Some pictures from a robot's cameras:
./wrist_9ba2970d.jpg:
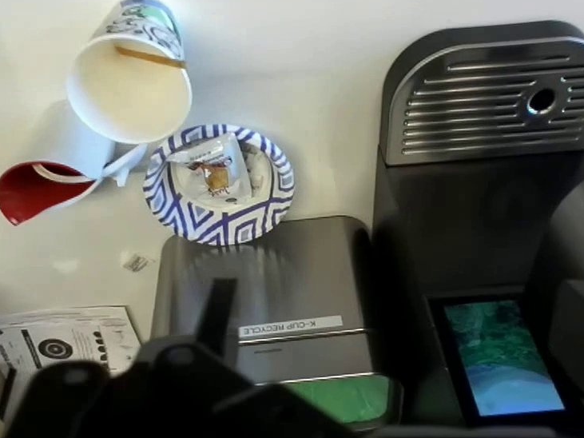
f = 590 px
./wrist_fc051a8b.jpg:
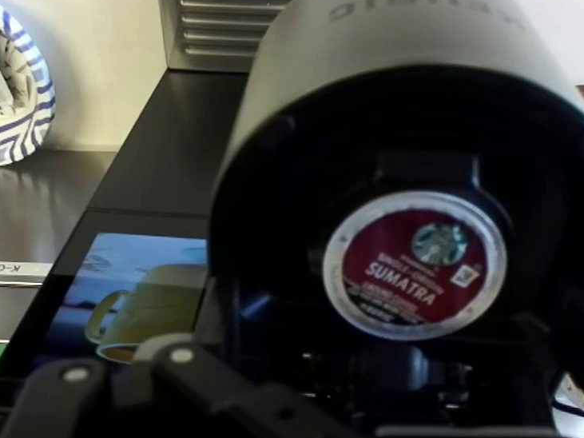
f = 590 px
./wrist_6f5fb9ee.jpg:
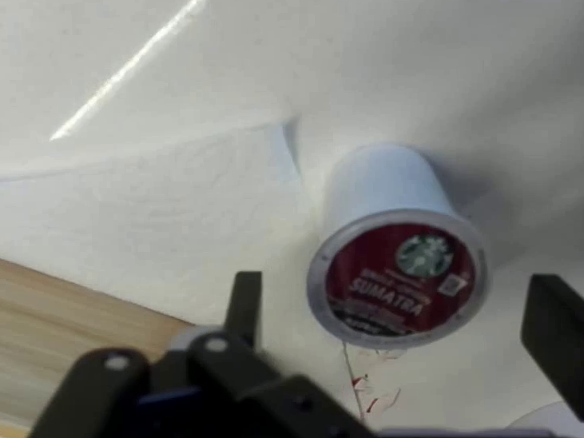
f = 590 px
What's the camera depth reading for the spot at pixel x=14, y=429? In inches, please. It's roughly 6.6 inches from the lens.
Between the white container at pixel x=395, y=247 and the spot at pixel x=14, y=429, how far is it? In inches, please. Around 4.8 inches, point to point.
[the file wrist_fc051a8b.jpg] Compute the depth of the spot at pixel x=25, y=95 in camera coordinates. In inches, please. It's about 18.6 inches away.
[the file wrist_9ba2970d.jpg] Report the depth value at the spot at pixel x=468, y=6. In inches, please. Roughly 20.5 inches.
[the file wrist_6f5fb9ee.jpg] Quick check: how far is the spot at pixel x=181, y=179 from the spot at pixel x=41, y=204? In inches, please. approx 1.9 inches
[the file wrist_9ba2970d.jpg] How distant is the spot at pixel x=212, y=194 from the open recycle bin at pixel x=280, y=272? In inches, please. ~4.2 inches
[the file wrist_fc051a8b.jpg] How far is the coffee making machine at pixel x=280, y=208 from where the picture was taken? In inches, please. That's 6.6 inches.
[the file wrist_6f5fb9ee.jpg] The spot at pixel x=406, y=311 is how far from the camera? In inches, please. It's 6.3 inches away.
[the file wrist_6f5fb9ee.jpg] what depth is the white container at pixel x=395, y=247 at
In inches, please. Roughly 5.8 inches from the viewpoint.
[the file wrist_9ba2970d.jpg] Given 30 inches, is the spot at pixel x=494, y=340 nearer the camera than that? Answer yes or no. Yes
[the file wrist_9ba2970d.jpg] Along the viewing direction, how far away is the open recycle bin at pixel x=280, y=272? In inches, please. Its depth is about 24.0 inches.
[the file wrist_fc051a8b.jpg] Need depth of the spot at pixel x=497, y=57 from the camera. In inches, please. That's 5.6 inches.
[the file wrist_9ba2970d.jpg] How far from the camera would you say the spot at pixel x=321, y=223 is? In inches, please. Somewhere near 26.0 inches.
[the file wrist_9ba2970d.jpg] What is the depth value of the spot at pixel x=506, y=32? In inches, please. 20.5 inches.
